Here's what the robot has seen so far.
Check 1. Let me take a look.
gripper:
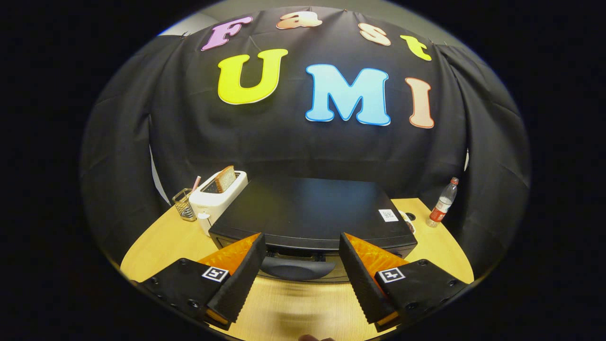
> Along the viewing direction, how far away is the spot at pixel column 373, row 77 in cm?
47.4 centimeters
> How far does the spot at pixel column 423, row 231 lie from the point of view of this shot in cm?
39.0 centimeters
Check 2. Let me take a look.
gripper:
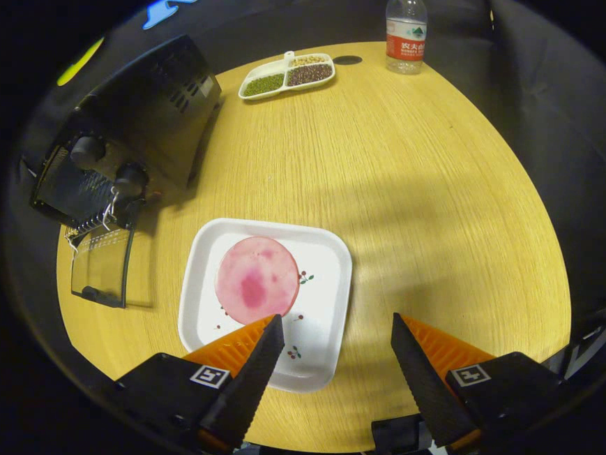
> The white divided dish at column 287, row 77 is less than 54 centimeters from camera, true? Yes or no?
yes
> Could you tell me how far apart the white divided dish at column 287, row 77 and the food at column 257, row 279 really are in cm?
35.7 centimeters
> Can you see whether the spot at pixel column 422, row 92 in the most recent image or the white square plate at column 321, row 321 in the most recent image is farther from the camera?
the spot at pixel column 422, row 92 in the most recent image
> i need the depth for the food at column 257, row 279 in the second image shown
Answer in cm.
18.9 centimeters
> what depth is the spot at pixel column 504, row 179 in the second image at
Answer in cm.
16.4 centimeters
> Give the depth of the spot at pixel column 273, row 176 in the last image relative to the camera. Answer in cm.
22.9 centimeters
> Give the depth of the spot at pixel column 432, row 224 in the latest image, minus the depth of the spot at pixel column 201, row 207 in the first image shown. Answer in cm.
-11.3 centimeters
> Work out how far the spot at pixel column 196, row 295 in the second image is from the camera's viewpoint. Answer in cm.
19.8 centimeters
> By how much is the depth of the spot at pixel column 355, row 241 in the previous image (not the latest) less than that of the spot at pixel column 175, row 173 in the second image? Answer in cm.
10.8 centimeters
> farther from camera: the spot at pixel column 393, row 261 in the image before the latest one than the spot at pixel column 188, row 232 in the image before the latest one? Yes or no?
no
